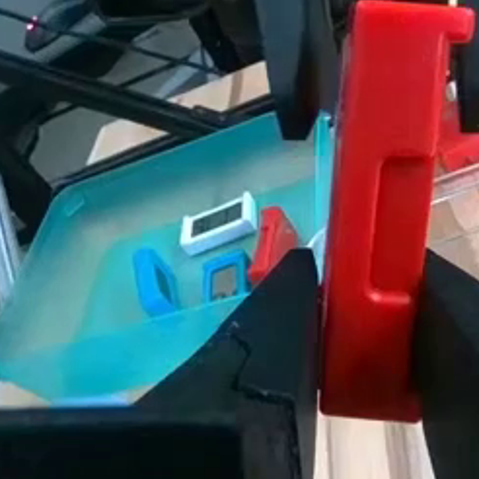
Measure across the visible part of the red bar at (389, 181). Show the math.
Real span ≈ 5.8 cm
Opposite edges: (356, 415), (415, 5)
Apparent span = √((415 − 356)² + (415 − 5)²) = 414 px
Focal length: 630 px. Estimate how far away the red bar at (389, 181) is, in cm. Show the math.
Distance = focal length × real span ÷ apparent span = 630 × 5.8 ÷ 414 = 8.8 cm
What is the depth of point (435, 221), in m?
0.439
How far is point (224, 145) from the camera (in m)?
0.542
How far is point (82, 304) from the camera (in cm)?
52.7
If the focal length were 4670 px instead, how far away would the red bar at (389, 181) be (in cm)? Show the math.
Distance = focal length × real span ÷ apparent span = 4670 × 5.8 ÷ 414 = 65.4 cm
